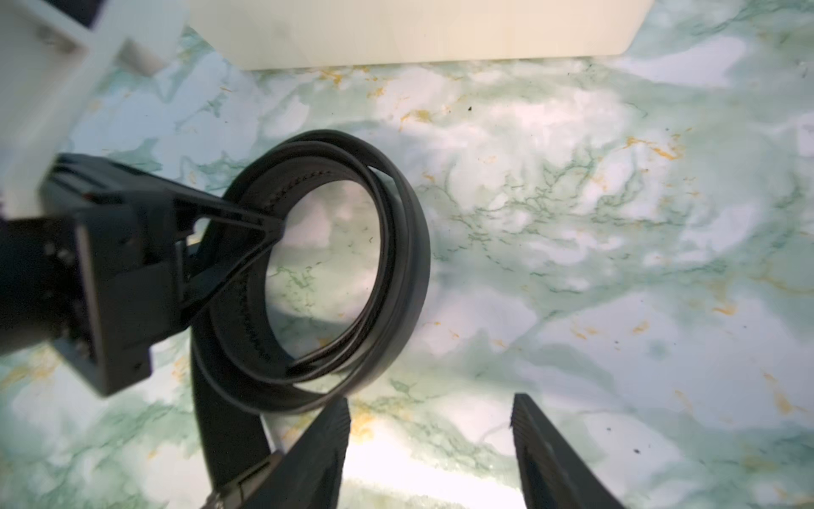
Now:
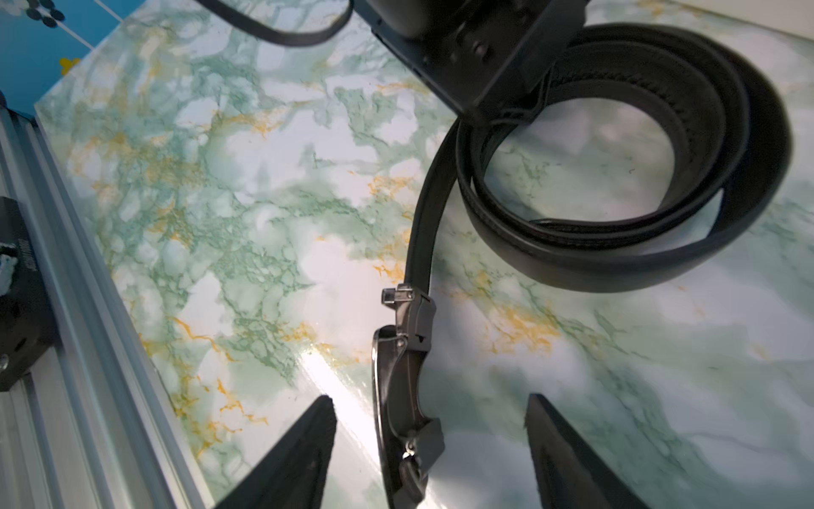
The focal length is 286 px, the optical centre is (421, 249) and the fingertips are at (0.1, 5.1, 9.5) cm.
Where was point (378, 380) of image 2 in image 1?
out of view
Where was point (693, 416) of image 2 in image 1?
[480, 422]
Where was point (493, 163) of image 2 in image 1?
[268, 292]
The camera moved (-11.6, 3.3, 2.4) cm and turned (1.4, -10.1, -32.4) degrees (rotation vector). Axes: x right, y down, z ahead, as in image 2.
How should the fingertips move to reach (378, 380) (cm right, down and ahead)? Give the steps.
Match in image 1: out of view, so can't triangulate
Depth ~ 11.7 cm
Right of the camera ~ -1.7 cm
Down from the camera ~ 5.0 cm
From the fingertips = (right, down, depth) - fingertips = (-1.7, 5.0, 11.7) - (0.1, 5.1, 9.5) = (-1.8, -0.1, 2.2) cm
Would closing now pinch that exact spot? no
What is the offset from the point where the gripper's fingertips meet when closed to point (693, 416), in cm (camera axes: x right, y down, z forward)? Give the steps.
Match in image 1: (480, 422)
Lens distortion: small
Without the rotation = (480, 422) rotated by (-1.4, 10.1, 32.4) degrees = (423, 454)
Parallax in x = 423 - 693 = -270 px
Pixels from centre = 423 - 421 = 2 px
Depth = (focal length * move right - pixels from centre * move ahead) / parallax = (286 * (-11.6) - 2 * 2.4) / (-270) = (-3317.6 - 4.8) / (-270) = -3322.4 / (-270) = 12.3 cm
Right of the camera ~ 11.8 cm
Down from the camera ~ 6.8 cm
From the fingertips = (right, down, depth) - fingertips = (11.8, 6.8, 12.3) - (0.1, 5.1, 9.5) = (11.7, 1.7, 2.8) cm
Would closing now pinch that exact spot? no
